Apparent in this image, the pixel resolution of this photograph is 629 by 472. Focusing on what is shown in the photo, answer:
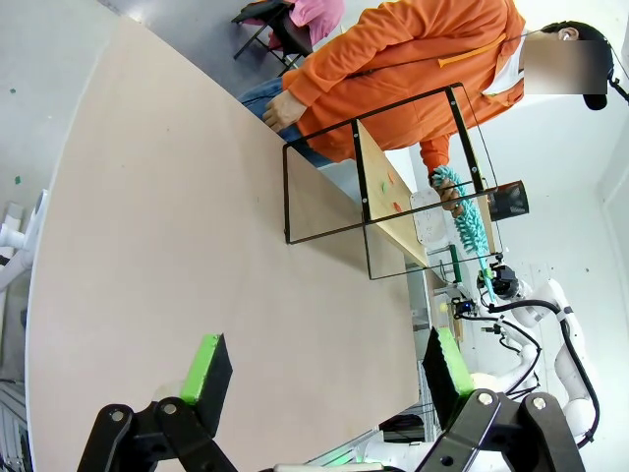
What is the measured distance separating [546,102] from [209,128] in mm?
2782

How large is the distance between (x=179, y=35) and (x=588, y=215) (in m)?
3.989

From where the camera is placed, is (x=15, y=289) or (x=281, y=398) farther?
(x=15, y=289)

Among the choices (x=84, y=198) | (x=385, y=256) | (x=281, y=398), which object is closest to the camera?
(x=84, y=198)

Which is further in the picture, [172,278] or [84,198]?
[172,278]

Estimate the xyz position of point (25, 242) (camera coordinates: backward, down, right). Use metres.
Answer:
(-0.367, -0.014, -0.408)

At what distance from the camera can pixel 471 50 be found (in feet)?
2.040

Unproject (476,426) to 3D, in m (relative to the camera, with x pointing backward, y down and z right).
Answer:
(-0.079, 0.045, 0.041)

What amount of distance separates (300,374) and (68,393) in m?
0.382

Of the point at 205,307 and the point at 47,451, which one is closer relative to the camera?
the point at 47,451

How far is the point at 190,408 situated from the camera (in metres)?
0.096

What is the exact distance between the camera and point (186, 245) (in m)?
0.407

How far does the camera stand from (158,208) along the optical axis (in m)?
0.380

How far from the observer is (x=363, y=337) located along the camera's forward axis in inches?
32.54

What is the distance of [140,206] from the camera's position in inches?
14.02

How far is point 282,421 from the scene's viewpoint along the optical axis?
48.8cm

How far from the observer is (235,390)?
421 mm

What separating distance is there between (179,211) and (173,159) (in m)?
0.070

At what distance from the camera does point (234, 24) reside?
7.322ft

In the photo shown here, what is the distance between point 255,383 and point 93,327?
24.3 cm

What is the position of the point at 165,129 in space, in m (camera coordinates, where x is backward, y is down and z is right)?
(-0.409, -0.159, -0.201)

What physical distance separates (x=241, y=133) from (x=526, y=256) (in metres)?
3.552

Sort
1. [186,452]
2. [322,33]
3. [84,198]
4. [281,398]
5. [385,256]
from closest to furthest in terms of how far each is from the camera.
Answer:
[186,452] < [84,198] < [281,398] < [385,256] < [322,33]
